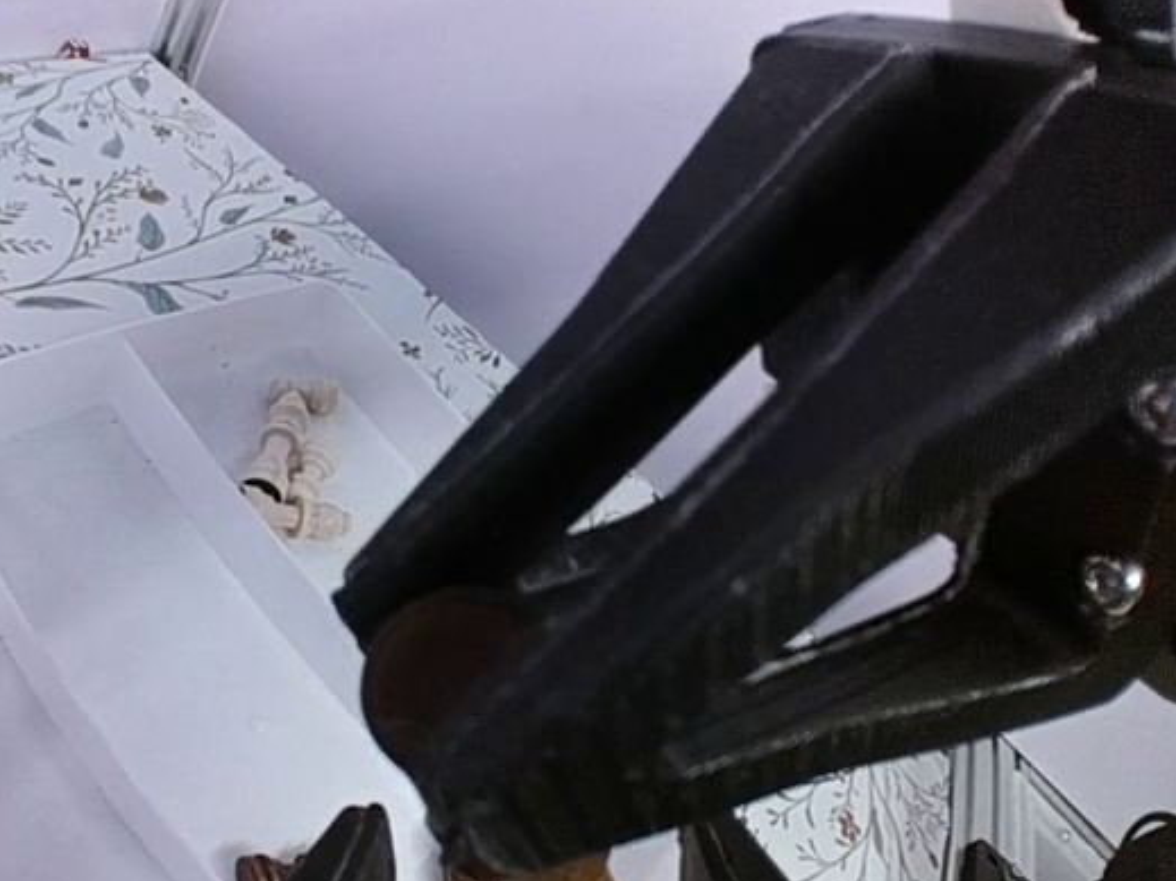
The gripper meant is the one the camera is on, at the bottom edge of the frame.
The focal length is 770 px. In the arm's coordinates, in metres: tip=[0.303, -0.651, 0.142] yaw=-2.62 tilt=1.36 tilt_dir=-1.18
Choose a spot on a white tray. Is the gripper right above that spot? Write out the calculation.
White tray: at (84, 676)
Going straight down, the gripper lands at: (537, 839)
Error right in the image ≈ -0.074 m
Error up in the image ≈ 0.064 m
Image right, in the arm's axes = (cos(yaw), sin(yaw)) = (cos(-2.62), sin(-2.62)) = (-0.867, -0.498)
Image up, in the arm's axes = (-sin(yaw), cos(yaw)) = (0.498, -0.867)
Move = error right × image right + error up × image up = -0.074 × (-0.867, -0.498) + 0.064 × (0.498, -0.867) = (0.096, -0.019) m
Goal = tip + move = (0.303, -0.651) + (0.096, -0.019) = (0.399, -0.670) m
Distance to move = √(0.096² + (-0.019)²) = 0.098 m
Lined up (within 0.02 m)? 0.098 ≥ 0.02, so no
